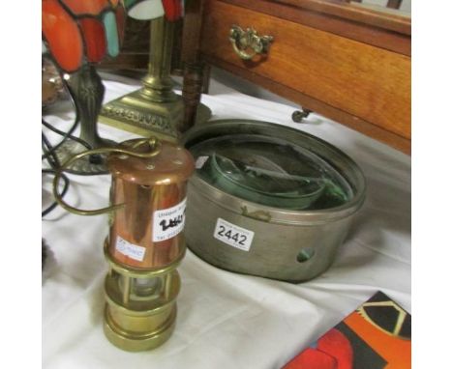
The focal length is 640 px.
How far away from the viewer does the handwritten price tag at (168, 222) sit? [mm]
Approx. 600 mm.
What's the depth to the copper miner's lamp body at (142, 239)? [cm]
Approx. 60 cm.
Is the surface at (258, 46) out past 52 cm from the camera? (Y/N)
Y.
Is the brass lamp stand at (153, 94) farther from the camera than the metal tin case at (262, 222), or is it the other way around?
The brass lamp stand.
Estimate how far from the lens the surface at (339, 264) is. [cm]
Approx. 82 cm.
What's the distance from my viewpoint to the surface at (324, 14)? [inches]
Approx. 28 in.
